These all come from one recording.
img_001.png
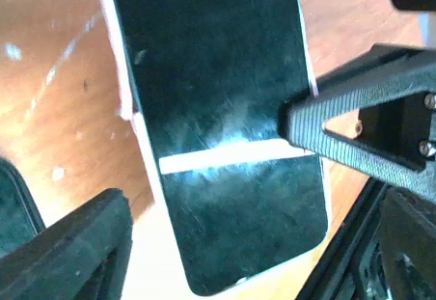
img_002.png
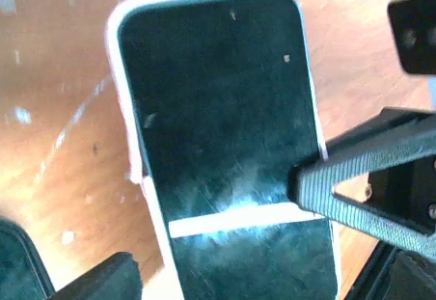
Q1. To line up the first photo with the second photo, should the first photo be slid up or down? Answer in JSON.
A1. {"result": "down"}

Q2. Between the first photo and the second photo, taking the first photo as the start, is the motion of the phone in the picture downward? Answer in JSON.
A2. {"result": "yes"}

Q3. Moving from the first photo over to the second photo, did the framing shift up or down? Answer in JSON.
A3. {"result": "up"}

